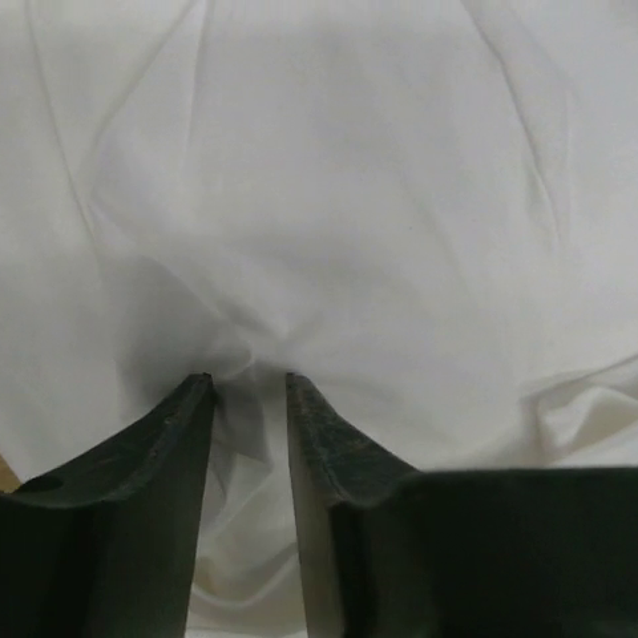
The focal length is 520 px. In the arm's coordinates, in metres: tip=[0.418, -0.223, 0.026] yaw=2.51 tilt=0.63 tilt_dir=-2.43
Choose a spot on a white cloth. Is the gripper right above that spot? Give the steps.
White cloth: pixel (414, 205)
Where the gripper would land: (247, 383)
Offset right in the image ≈ 0.044 m
Offset up in the image ≈ 0.050 m
Image right, in the arm's axes = (cos(yaw), sin(yaw)) = (cos(2.51), sin(2.51)) = (-0.807, 0.590)
Image up, in the arm's axes = (-sin(yaw), cos(yaw)) = (-0.590, -0.807)
Move = offset right × image right + offset up × image up = 0.044 × (-0.807, 0.590) + 0.050 × (-0.590, -0.807) = (-0.065, -0.014) m
Goal = tip + move = (0.418, -0.223) + (-0.065, -0.014) = (0.353, -0.237) m
Length of the move = √((-0.065)² + (-0.014)²) = 0.066 m
Lined up (within 0.02 m)? 0.066 ≥ 0.02, so no
